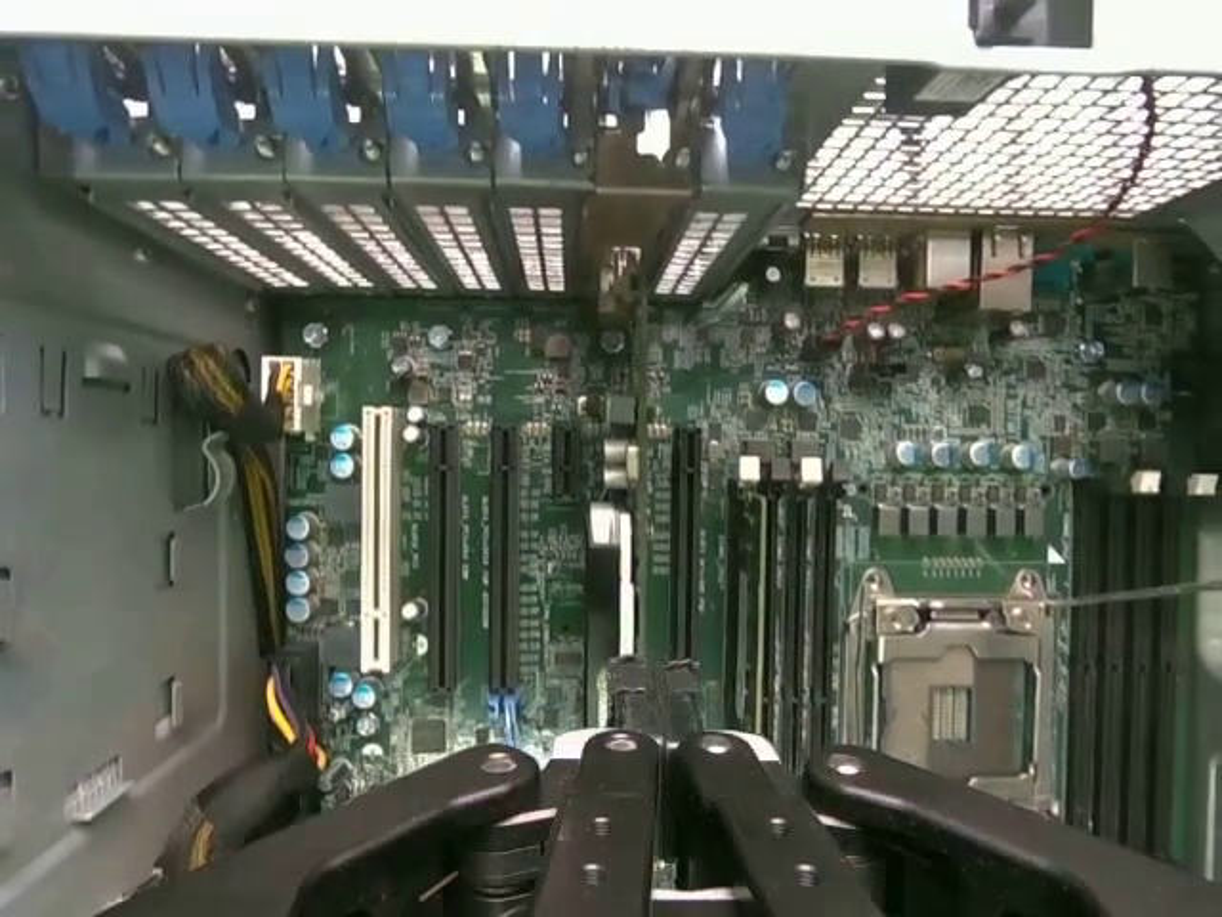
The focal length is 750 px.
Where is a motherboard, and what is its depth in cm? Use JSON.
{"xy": [804, 491], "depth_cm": 24.8}
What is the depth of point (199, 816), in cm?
18.6
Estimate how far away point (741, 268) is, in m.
0.250
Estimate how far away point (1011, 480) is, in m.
0.262
